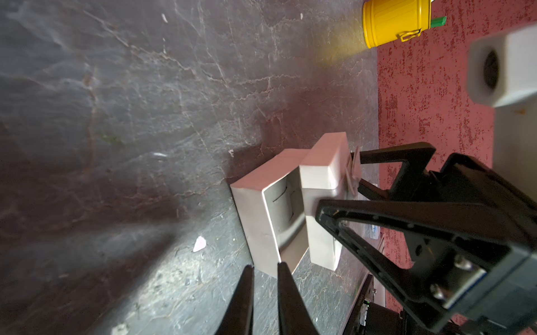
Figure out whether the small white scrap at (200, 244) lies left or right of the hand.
Left.
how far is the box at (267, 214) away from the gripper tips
About 1.2 in.
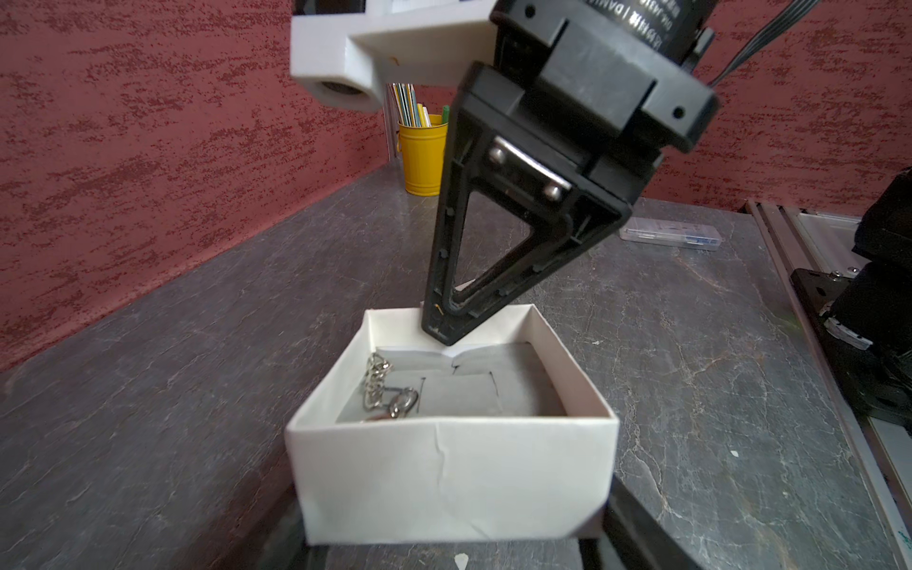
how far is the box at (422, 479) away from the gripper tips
About 1.1 in.
